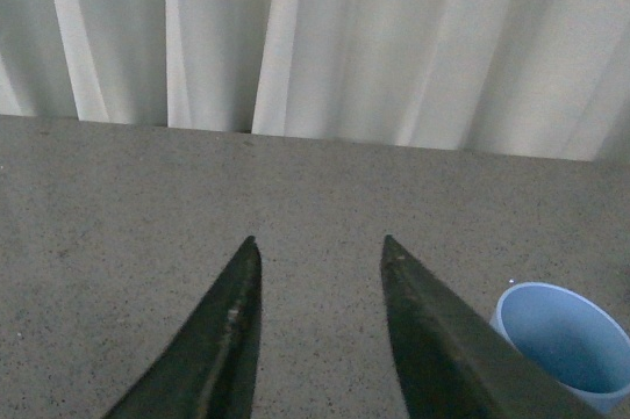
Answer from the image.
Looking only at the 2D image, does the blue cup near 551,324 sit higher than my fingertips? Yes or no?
no
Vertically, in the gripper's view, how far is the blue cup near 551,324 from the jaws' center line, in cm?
18.9 down
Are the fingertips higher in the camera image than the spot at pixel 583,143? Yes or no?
no
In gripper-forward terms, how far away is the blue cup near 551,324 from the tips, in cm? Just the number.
13.7
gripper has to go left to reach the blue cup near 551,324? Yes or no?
no
